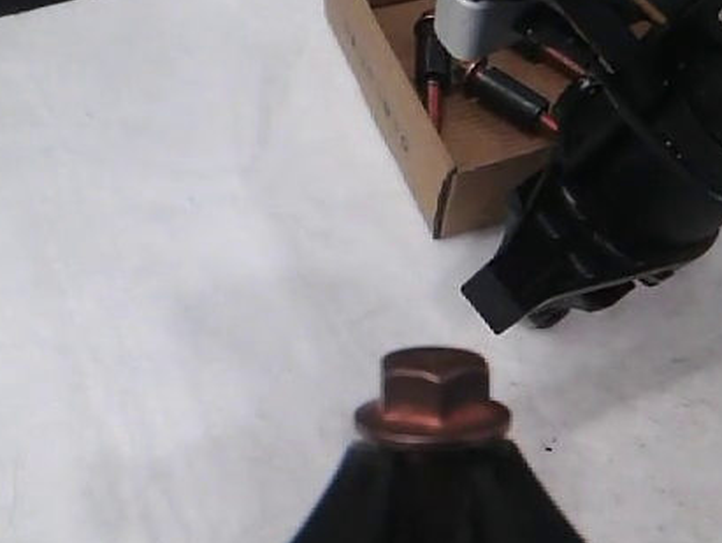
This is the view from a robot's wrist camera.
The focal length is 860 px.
The distance from the camera to the copper bolt at pixel (433, 398) is 10 cm.
The camera is separated from the point at (259, 438) by 34 cm.
From the point at (601, 129) to the copper bolt at pixel (433, 398) it is 17 cm.
The camera sees the point at (4, 36) at a depth of 44 cm.
The point at (287, 340) appears at a camera distance of 36 cm.
